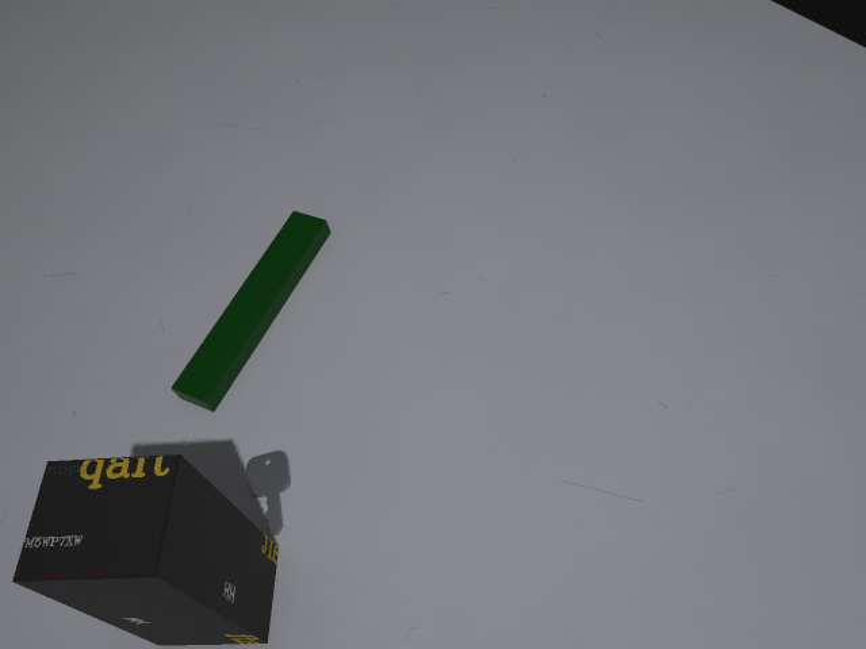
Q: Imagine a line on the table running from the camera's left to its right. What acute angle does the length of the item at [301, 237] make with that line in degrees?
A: 64 deg
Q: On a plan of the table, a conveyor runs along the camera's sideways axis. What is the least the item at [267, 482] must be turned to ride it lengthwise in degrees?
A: 78 deg
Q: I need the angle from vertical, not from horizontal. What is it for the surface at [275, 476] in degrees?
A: 90 deg
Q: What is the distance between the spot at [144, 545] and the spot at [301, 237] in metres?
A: 0.221 m
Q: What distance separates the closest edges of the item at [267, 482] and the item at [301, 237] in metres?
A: 0.037 m
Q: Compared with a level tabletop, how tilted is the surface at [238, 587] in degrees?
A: 90 deg
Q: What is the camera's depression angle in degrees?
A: 56 deg
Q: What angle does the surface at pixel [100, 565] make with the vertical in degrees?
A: 90 deg
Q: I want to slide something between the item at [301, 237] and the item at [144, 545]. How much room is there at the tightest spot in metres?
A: 0.070 m
